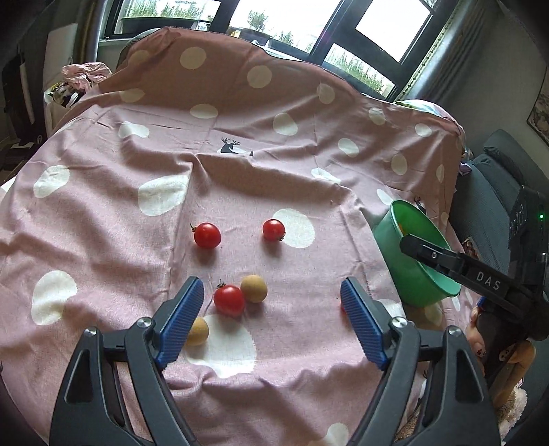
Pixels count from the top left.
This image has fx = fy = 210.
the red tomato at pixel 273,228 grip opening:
0.028 m
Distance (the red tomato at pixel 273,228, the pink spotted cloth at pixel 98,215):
0.213 m
